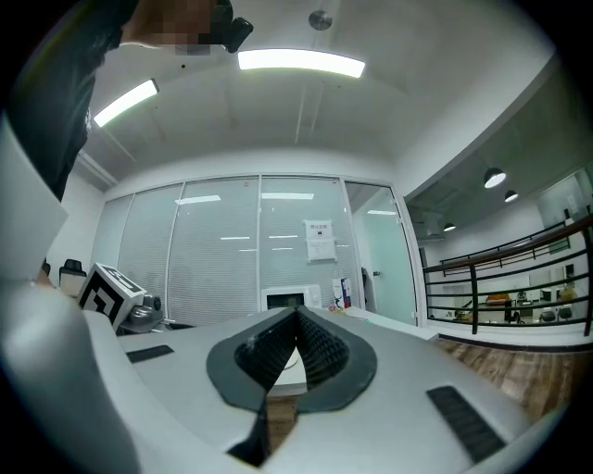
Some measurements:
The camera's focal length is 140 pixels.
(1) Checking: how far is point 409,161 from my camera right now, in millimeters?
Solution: 1604 millimeters.
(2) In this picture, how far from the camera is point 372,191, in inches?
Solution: 77.7 inches.
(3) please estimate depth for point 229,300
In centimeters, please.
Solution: 127.1 centimeters.
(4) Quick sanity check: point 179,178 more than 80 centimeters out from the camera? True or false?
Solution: True.
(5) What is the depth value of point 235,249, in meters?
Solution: 1.417 meters.
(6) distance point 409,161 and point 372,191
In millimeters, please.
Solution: 743 millimeters.
